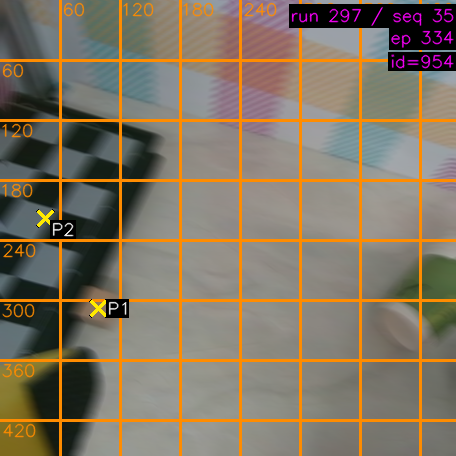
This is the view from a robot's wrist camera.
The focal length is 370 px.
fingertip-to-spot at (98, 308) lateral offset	174 mm left.
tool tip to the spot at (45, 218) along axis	281 mm.
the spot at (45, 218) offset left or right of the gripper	240 mm left.
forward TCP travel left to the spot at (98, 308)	223 mm.
